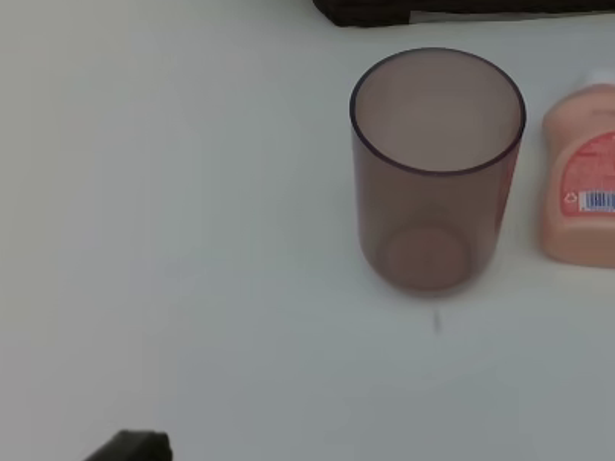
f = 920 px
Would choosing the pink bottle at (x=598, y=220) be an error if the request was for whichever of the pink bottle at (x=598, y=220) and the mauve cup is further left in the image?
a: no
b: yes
b
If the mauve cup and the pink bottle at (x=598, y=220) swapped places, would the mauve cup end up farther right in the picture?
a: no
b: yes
b
